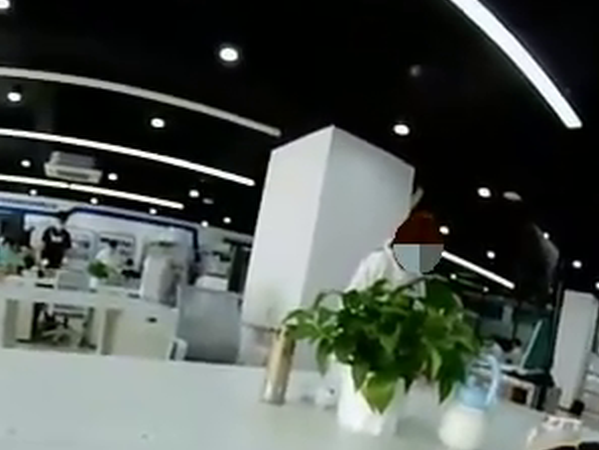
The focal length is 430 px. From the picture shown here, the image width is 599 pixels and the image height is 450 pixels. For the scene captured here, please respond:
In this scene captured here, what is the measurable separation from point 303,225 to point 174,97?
1561mm

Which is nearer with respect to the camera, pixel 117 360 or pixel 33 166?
pixel 117 360

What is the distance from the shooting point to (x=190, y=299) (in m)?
2.580

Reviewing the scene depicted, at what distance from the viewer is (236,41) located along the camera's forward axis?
105.43 inches

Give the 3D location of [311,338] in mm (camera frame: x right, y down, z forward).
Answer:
(25, 226, 833)

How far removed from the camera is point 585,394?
447.5 centimetres

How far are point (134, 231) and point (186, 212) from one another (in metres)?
0.659

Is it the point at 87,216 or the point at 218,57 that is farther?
the point at 87,216

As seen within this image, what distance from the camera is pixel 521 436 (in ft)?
3.142

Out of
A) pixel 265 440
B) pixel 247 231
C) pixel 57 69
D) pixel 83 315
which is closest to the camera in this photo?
pixel 265 440

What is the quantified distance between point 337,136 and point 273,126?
673 millimetres

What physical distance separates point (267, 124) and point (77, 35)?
1.811 metres

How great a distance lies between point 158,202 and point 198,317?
272.2 centimetres

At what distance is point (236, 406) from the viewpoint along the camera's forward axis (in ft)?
2.585

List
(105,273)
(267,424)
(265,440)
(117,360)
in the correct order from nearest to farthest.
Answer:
(265,440)
(267,424)
(117,360)
(105,273)

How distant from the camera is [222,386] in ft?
3.051

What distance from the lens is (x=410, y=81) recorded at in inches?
108.75

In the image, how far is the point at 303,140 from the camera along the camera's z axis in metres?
3.694

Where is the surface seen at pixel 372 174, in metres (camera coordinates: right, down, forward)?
(0.598, -0.440, 3.528)

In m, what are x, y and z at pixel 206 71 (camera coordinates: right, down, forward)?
(-0.656, -1.214, 3.076)

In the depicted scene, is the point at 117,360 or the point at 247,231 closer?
the point at 117,360

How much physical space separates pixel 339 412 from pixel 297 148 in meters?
3.102

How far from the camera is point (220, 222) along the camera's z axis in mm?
5119
